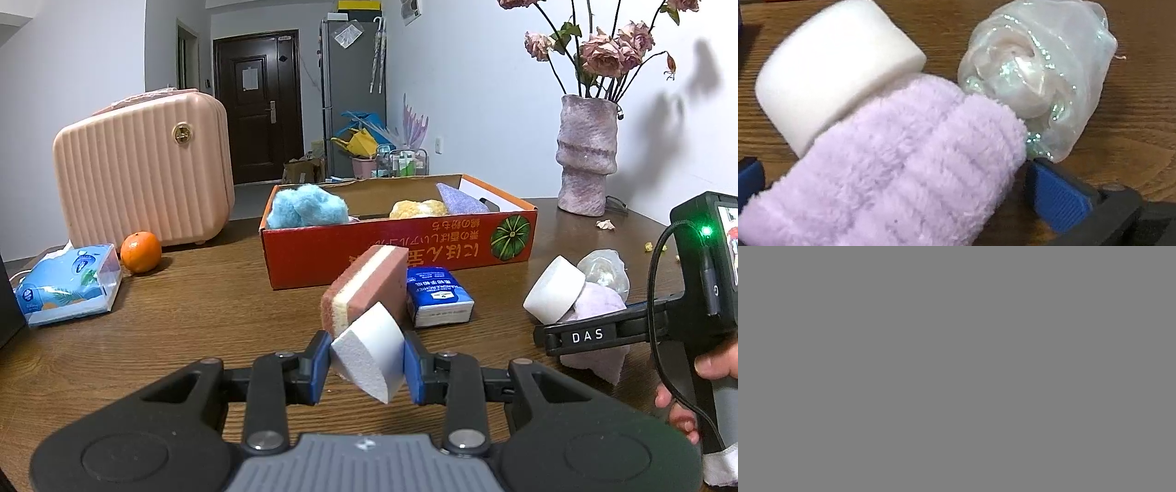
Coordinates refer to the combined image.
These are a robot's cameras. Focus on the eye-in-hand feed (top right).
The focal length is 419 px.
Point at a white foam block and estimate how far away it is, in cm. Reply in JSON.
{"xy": [835, 63], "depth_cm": 13.0}
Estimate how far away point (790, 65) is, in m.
0.134
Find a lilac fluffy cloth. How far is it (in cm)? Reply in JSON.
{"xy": [897, 176], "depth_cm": 10.8}
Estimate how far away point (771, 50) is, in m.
0.230
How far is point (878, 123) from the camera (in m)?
0.119
